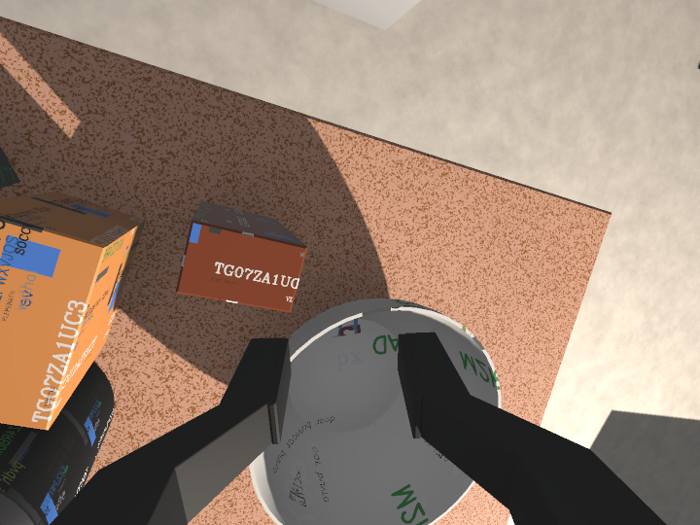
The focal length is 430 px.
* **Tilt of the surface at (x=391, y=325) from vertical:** 41 degrees
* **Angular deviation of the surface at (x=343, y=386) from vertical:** 90 degrees
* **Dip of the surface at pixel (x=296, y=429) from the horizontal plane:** 51 degrees
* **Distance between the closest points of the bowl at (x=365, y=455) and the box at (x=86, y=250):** 7 cm
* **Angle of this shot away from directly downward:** 21 degrees
